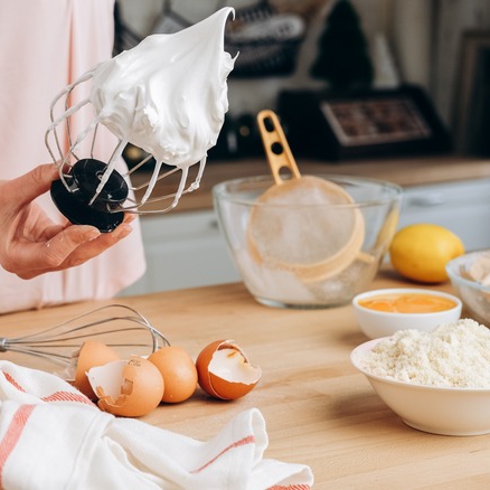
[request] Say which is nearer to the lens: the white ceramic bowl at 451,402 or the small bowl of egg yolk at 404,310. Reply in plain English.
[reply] Pretty sure it's the white ceramic bowl.
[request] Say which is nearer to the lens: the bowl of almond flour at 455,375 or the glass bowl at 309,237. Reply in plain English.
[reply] Pretty sure it's the bowl of almond flour.
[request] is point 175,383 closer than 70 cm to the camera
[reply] no
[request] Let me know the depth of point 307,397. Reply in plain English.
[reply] About 124 cm from the camera.
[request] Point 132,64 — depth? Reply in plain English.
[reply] Depth: 115 cm.
